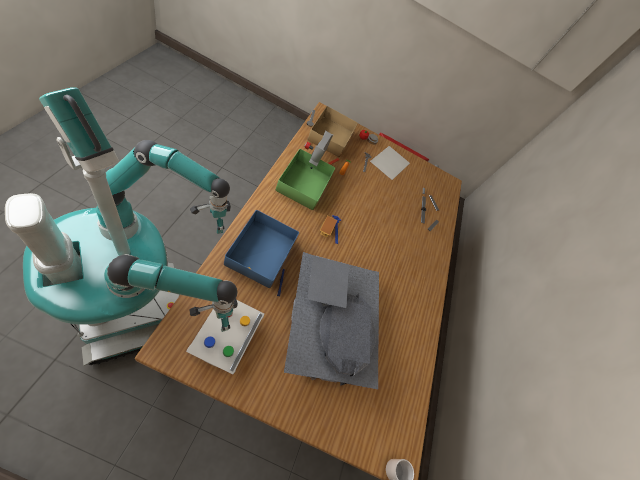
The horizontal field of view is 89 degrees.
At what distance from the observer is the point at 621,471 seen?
115.7 cm

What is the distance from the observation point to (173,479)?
5.709ft

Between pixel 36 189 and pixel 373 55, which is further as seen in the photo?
pixel 373 55

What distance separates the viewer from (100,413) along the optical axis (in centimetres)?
178.1

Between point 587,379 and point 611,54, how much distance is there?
2.191 metres

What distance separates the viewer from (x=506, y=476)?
1.549 meters

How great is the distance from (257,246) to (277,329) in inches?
18.33

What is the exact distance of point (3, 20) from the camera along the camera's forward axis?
205.8 centimetres

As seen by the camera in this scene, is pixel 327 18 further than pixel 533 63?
Yes

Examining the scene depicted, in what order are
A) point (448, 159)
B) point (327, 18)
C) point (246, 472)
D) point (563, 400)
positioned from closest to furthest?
1. point (563, 400)
2. point (246, 472)
3. point (327, 18)
4. point (448, 159)

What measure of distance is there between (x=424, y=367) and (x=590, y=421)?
687mm

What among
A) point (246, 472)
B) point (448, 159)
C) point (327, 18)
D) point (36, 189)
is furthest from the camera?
point (448, 159)

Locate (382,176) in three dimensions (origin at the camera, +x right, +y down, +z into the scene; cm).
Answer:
(46.4, -47.1, 241.1)

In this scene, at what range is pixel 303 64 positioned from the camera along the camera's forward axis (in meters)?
3.070

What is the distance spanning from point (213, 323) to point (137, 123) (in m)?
2.257

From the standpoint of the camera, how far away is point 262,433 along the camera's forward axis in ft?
6.478

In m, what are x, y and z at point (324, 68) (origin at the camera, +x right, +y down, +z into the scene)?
(0.042, -1.599, 3.028)

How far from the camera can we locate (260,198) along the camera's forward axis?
1.956 m

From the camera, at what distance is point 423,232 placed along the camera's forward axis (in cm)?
225.3

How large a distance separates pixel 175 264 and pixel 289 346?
1268 mm

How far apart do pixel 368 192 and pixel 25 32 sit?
2582 millimetres

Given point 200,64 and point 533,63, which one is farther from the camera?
point 200,64

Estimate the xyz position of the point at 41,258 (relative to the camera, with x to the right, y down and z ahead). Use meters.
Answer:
(-0.998, 0.066, 1.164)
